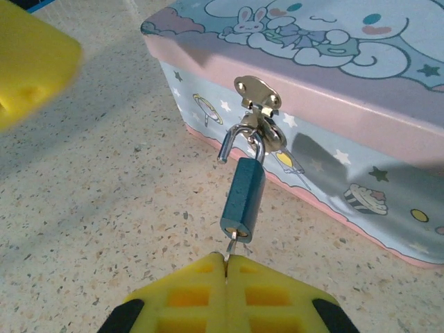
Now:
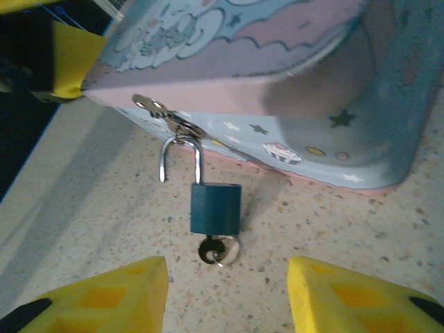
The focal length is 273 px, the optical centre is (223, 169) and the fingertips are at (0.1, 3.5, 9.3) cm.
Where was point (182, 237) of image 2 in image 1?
[205, 241]
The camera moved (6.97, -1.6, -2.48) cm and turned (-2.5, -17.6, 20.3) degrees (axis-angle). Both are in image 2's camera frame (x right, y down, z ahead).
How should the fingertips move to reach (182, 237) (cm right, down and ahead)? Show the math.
In image 1: (205, 241)
Lens distortion: small
Corrected for the turn = (205, 241) rotated by (2.5, 17.6, -20.3) degrees = (313, 218)
Shift in x = 313 − 182 = 131 px
Pixels from centre = 313 − 223 = 90 px
Depth = (focal length × move right − pixels from centre × move ahead) / shift = (273 × 6.97 − 90 × (-2.48)) / 131 = (1902.81 − (-223.2)) / 131 = 2126.01 / 131 = 16.2 cm
Right of the camera = (x − centre x) × depth / focal length = (182 − 223) × 16.2 / 273 = -2.4 cm
Down from the camera = (y − centre y) × depth / focal length = (237 − 169) × 16.2 / 273 = 4.0 cm
From the fingertips = (right, down, depth) − fingertips = (-2.4, 4.0, 16.2) − (0.1, 3.5, 9.3) = (-2.5, 0.5, 6.9) cm
Is that point where the fingertips would close? no
